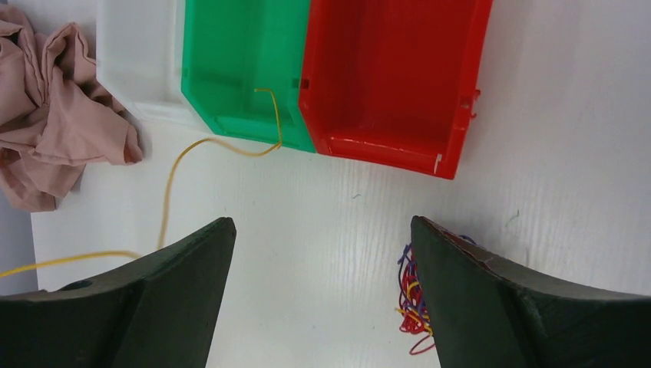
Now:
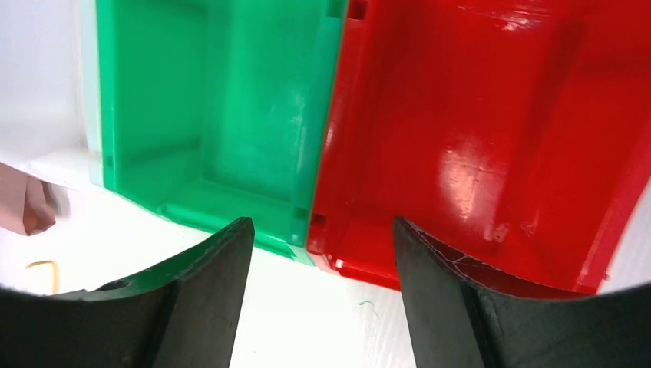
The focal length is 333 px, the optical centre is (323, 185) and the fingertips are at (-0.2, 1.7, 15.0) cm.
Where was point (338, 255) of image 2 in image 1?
[330, 130]
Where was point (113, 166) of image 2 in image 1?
[187, 76]
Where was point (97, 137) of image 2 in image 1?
[180, 58]
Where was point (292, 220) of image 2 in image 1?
[290, 89]
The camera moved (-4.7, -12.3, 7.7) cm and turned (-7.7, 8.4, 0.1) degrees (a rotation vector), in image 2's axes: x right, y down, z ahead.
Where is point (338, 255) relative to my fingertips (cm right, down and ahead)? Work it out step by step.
In image 1: (330, 130)
Lens distortion: small
Corrected for the turn = (330, 130) rotated by (7.7, -8.4, -0.1) degrees = (280, 82)
Disparity in y = 82 - 255 = -173 px
Pixels from centre = 82 - 185 = -103 px
Depth = (focal length * move down - pixels from centre * move ahead) / disparity = (333 * (-12.3) - (-103) * 7.7) / (-173) = (-4095.9 - (-793.1)) / (-173) = -3302.8 / (-173) = 19.1 cm
Right of the camera = (x - centre x) * depth / focal length = (338 - 323) * 19.1 / 333 = 0.9 cm
Down from the camera = (y - centre y) * depth / focal length = (255 - 185) * 19.1 / 333 = 4.0 cm
Offset = (right, down, depth) - fingertips = (0.9, 4.0, 19.1) - (-0.2, 1.7, 15.0) = (1.1, 2.3, 4.1) cm
Between the fingers? no
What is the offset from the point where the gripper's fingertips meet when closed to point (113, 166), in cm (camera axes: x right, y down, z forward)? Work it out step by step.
In image 1: (187, 76)
Lens distortion: small
Corrected for the turn = (187, 76) rotated by (7.7, -8.4, -0.1) degrees = (115, 13)
Disparity in y = 13 - 166 = -153 px
Pixels from centre = 13 - 185 = -172 px
Depth = (focal length * move down - pixels from centre * move ahead) / disparity = (333 * (-12.3) - (-172) * 7.7) / (-153) = (-4095.9 - (-1324.4)) / (-153) = -2771.5 / (-153) = 18.1 cm
Right of the camera = (x - centre x) * depth / focal length = (113 - 323) * 18.1 / 333 = -11.4 cm
Down from the camera = (y - centre y) * depth / focal length = (166 - 185) * 18.1 / 333 = -1.0 cm
Offset = (right, down, depth) - fingertips = (-11.4, -1.0, 18.1) - (-0.2, 1.7, 15.0) = (-11.2, -2.7, 3.1) cm
Between the fingers? no
